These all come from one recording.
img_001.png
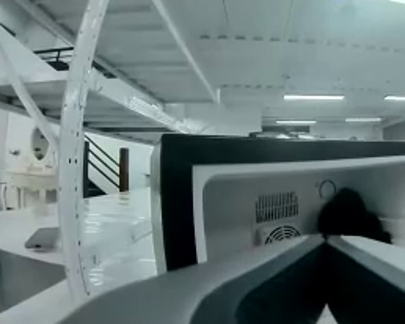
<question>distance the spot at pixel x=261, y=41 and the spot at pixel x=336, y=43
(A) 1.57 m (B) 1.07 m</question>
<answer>(B) 1.07 m</answer>
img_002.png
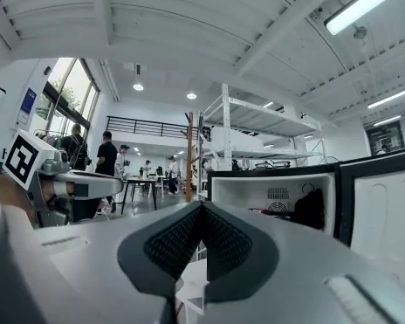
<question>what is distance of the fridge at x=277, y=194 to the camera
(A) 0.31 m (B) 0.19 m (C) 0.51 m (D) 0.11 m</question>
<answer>(C) 0.51 m</answer>
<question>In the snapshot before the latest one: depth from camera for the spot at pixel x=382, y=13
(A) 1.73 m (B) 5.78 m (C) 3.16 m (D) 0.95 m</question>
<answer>(A) 1.73 m</answer>
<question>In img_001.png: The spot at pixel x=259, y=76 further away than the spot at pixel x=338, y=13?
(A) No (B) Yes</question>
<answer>(B) Yes</answer>
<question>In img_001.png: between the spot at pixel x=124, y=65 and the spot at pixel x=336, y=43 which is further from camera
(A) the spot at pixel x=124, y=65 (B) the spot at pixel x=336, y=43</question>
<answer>(B) the spot at pixel x=336, y=43</answer>
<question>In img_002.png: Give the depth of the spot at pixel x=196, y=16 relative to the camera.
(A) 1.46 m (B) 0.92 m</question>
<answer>(B) 0.92 m</answer>
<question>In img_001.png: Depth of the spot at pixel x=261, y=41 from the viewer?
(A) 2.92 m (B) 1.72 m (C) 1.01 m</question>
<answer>(A) 2.92 m</answer>
